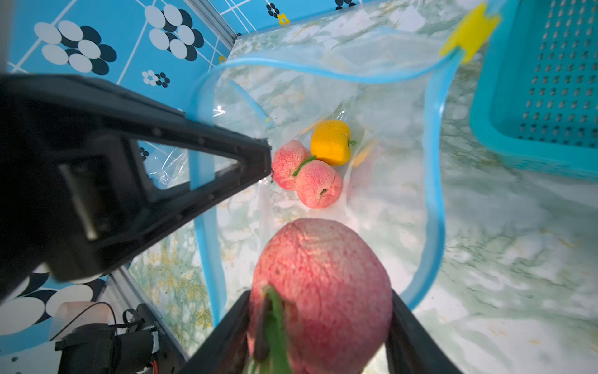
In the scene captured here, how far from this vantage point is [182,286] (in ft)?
1.388

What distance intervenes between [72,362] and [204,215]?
16.76 inches

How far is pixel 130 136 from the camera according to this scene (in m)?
0.076

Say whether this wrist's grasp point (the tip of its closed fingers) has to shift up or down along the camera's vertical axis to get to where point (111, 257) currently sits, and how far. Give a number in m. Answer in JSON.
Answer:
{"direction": "up", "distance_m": 0.023}

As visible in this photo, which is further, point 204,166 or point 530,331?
point 530,331

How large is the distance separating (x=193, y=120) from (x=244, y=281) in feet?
1.066

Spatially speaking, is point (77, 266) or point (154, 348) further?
point (154, 348)

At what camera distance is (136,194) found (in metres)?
0.089

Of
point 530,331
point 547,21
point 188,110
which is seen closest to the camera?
point 188,110

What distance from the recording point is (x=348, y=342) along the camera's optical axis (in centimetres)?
6.6

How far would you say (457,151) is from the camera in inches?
10.67

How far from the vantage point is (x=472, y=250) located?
9.09 inches

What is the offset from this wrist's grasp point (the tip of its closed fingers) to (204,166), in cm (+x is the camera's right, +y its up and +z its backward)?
(-5.2, 5.8, -0.6)

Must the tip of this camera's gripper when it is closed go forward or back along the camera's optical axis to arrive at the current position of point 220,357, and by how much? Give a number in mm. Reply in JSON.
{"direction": "back", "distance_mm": 35}

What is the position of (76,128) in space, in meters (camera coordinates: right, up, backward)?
(-0.077, 0.017, -0.068)

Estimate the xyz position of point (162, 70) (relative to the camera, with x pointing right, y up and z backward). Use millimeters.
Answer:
(-416, 294, -582)

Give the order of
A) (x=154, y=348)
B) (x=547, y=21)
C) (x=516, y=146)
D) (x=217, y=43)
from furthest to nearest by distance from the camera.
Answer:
(x=217, y=43) → (x=154, y=348) → (x=547, y=21) → (x=516, y=146)

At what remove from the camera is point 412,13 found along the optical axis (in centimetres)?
37.9

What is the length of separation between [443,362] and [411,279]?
0.213 metres

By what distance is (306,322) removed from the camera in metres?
0.067

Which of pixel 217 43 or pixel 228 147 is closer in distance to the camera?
pixel 228 147

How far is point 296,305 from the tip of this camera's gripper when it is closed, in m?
0.030

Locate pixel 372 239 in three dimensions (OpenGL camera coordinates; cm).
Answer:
(8.4, -7.1, -28.3)

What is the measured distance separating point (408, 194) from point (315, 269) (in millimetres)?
245

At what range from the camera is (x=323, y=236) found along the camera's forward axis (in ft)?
0.264

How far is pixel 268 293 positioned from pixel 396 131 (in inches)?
12.01

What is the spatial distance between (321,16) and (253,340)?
24.01 inches
